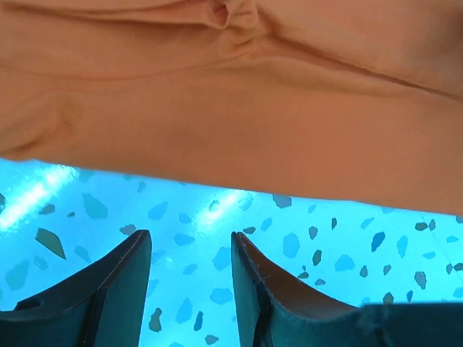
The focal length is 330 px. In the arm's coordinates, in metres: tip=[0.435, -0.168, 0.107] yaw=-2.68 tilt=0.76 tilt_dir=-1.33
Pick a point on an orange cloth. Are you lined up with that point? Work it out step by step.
Orange cloth: at (324, 88)
Going straight down, the gripper lands at: (169, 203)
Error right in the image ≈ 0.123 m
Error up in the image ≈ 0.087 m
Image right, in the arm's axes = (cos(yaw), sin(yaw)) = (cos(-2.68), sin(-2.68)) = (-0.895, -0.445)
Image up, in the arm's axes = (-sin(yaw), cos(yaw)) = (0.445, -0.895)
Move = error right * image right + error up * image up = 0.123 * (-0.895, -0.445) + 0.087 * (0.445, -0.895) = (-0.071, -0.133) m
New position = tip + move = (0.435, -0.168) + (-0.071, -0.133) = (0.364, -0.301) m
Distance to move = sqrt((-0.071)^2 + (-0.133)^2) = 0.151 m
Lined up (within 0.02 m)? 0.151 >= 0.02, so no
